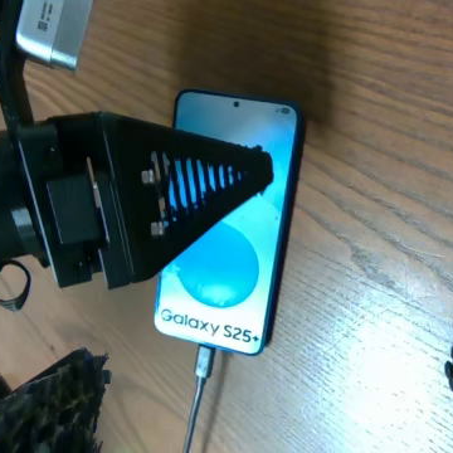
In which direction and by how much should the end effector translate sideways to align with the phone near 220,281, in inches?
left by 1.0 in
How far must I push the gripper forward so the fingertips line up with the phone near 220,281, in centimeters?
14.7 cm
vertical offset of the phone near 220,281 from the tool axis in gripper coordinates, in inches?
down by 2.7 in
